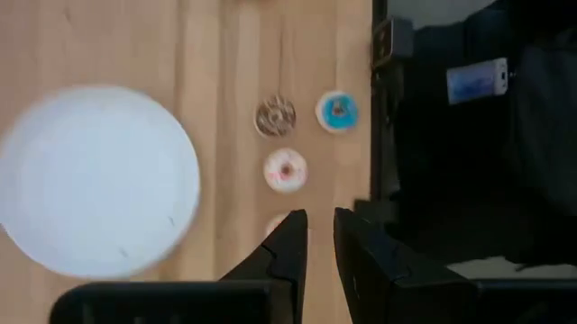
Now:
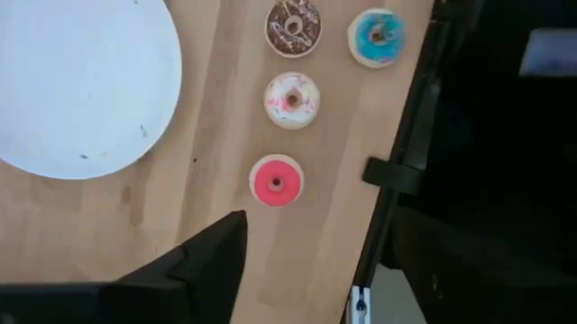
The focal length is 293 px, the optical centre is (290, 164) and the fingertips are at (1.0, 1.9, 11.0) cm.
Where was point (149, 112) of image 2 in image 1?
[174, 205]
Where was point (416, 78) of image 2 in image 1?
[374, 135]
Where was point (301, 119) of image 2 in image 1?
[296, 183]
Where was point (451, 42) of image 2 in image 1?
[390, 107]
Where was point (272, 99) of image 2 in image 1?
[271, 173]
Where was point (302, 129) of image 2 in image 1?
[298, 190]
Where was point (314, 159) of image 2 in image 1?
[312, 211]
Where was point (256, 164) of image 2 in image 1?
[267, 227]
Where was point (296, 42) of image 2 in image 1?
[279, 127]
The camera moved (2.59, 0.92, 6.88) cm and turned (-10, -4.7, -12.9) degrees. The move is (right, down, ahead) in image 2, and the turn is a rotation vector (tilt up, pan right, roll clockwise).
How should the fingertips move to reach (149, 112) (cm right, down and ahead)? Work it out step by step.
Match in image 1: (174, 205)
Lens distortion: small
With the camera's turn undone = (174, 205) rotated by (10, 4.7, 12.9) degrees = (201, 130)
Disparity in x = 201 - 149 = 52 px
Pixels from centre = 201 - 290 = -89 px
Depth = (focal length * move right - pixels from centre * move ahead) / disparity = (293 * 2.59 - (-89) * 6.88) / 52 = (758.87 - (-612.32)) / 52 = 1371.19 / 52 = 26.4 cm
Right of the camera ≈ -12.8 cm
Down from the camera ≈ -4.8 cm
Offset = (right, down, depth) - fingertips = (-12.8, -4.8, 26.4) - (1.0, 1.9, 11.0) = (-13.8, -6.7, 15.4) cm
Between the fingers? no
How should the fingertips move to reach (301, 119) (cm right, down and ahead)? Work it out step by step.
Match in image 1: (296, 183)
Lens distortion: small
With the camera's turn undone = (296, 183) rotated by (10, 4.7, 12.9) degrees = (321, 136)
Disparity in x = 321 - 301 = 20 px
Pixels from centre = 321 - 290 = 31 px
Depth = (focal length * move right - pixels from centre * move ahead) / disparity = (293 * 2.59 - 31 * 6.88) / 20 = (758.87 - 213.28) / 20 = 545.59 / 20 = 27.3 cm
Right of the camera = (x - centre x) * depth / focal length = (301 - 290) * 27.3 / 293 = 1.0 cm
Down from the camera = (y - centre y) * depth / focal length = (119 - 164) * 27.3 / 293 = -4.2 cm
Offset = (right, down, depth) - fingertips = (1.0, -4.2, 27.3) - (1.0, 1.9, 11.0) = (0.0, -6.1, 16.3) cm
Between the fingers? no
